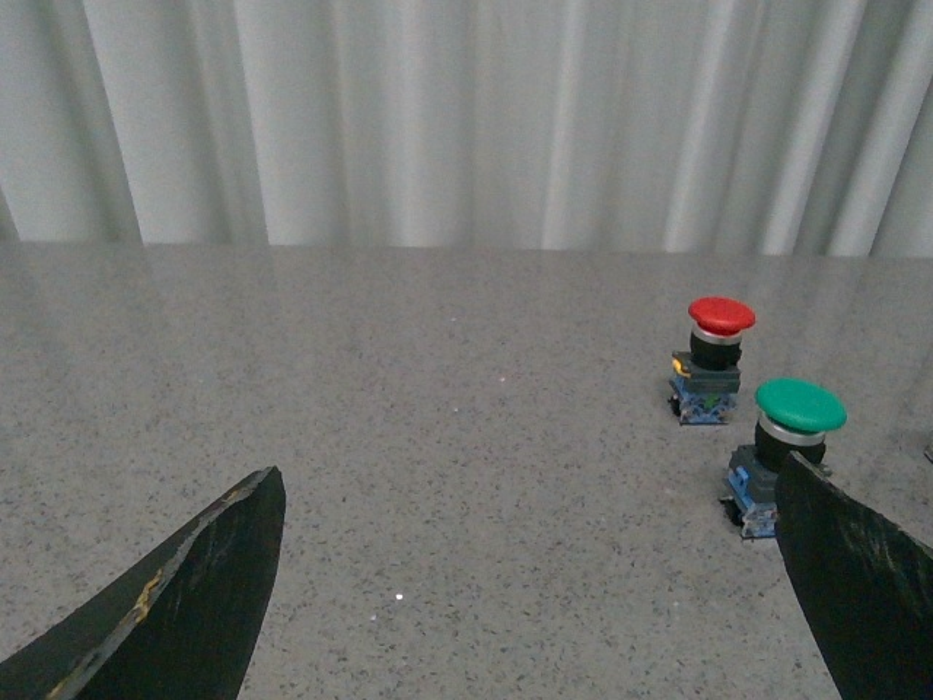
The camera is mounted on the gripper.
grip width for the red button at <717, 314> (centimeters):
3.6
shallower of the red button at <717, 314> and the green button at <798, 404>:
green button
